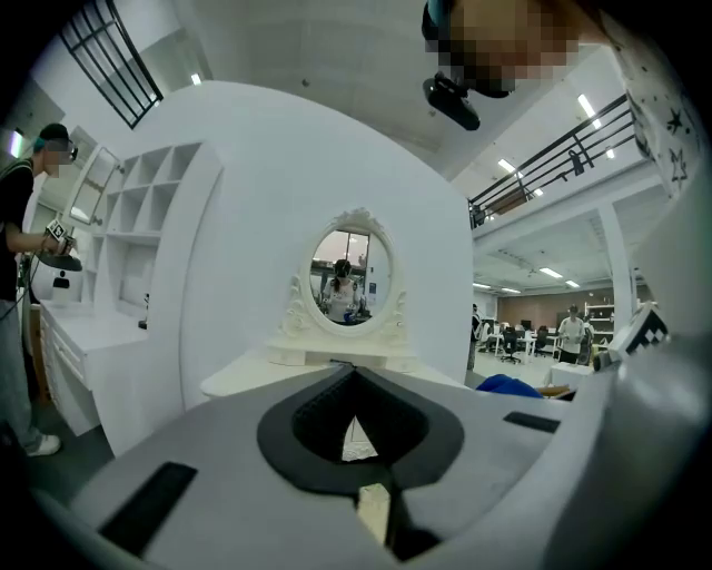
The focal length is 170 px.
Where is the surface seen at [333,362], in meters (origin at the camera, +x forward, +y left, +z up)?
(0.779, 0.107, -0.378)

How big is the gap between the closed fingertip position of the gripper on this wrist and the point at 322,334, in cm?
76.3

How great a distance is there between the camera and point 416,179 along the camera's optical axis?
1.08 m

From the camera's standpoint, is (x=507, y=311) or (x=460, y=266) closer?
(x=460, y=266)

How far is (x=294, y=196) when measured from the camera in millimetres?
899

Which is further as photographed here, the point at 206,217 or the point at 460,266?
the point at 460,266

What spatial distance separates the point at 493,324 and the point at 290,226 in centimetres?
650.9

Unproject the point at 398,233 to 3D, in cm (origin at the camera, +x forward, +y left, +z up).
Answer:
(98.4, -26.8, 32.0)

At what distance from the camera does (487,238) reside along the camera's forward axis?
2.85m

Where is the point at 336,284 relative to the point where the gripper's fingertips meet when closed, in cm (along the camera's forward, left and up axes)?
(80.0, 10.8, 5.9)

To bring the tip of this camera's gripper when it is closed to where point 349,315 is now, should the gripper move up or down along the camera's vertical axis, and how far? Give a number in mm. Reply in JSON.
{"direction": "down", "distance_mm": 110}

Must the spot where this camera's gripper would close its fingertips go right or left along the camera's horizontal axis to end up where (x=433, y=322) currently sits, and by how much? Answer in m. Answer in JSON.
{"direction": "right", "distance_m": 0.473}

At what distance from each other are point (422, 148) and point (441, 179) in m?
4.18

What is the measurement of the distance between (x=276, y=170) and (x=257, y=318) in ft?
3.01

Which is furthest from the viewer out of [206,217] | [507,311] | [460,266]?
[507,311]

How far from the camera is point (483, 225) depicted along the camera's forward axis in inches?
113.73

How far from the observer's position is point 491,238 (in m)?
2.76

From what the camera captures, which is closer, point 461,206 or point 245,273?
point 245,273

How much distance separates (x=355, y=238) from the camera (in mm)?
948

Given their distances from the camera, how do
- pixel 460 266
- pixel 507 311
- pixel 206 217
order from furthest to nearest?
1. pixel 507 311
2. pixel 460 266
3. pixel 206 217

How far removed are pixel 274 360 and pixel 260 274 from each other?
447 millimetres

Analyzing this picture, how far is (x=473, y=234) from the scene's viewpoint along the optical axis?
10.369 feet

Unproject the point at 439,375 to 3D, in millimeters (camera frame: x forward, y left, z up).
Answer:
(721, -420, -446)

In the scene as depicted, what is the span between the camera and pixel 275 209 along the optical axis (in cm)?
87.5

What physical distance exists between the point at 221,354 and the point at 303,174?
1170 millimetres

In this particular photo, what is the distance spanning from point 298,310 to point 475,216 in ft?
14.07

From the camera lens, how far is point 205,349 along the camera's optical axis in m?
0.73
